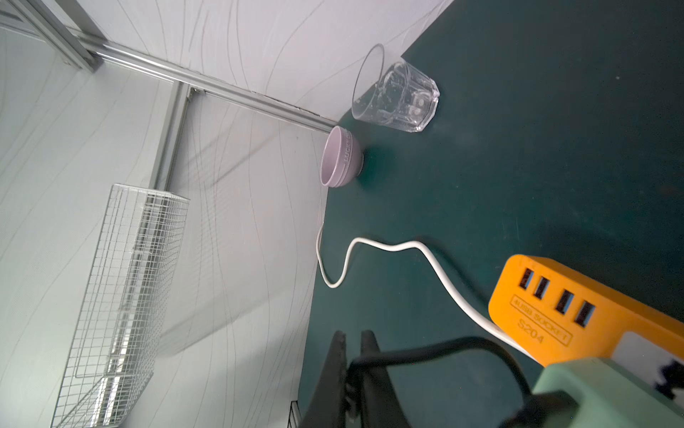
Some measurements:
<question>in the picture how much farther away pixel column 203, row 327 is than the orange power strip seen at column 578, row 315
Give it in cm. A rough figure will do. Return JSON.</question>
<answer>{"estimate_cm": 45}</answer>
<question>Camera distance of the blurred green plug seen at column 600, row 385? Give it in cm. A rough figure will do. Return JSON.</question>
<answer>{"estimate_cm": 9}</answer>
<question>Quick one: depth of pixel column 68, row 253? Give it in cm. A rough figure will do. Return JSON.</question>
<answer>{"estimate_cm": 49}</answer>
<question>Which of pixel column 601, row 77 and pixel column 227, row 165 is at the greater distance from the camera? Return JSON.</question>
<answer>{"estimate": "pixel column 227, row 165"}</answer>
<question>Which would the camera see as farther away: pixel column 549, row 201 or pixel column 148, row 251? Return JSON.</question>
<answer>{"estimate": "pixel column 148, row 251"}</answer>
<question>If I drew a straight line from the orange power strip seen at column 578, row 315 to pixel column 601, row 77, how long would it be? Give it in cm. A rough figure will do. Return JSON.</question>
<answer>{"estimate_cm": 15}</answer>
